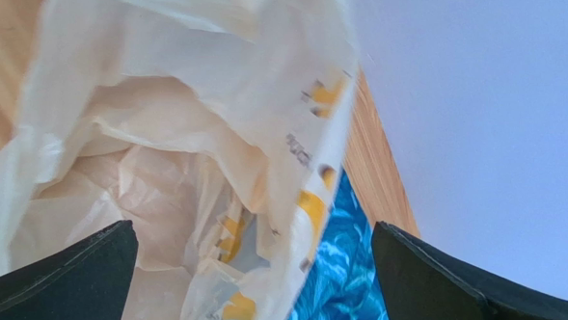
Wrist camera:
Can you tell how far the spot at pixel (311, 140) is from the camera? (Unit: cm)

Roughly 23.8 centimeters.

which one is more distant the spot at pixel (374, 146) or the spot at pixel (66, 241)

Farther: the spot at pixel (374, 146)

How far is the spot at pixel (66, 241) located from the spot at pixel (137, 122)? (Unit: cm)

The distance is about 12.4 centimeters.

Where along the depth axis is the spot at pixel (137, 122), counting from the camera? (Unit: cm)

That's 31.3 centimeters.

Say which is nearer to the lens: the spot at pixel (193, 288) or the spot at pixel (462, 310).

It looks like the spot at pixel (462, 310) is nearer.

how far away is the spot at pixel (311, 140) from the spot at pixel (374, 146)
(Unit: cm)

Straight line: 40.0 centimeters.

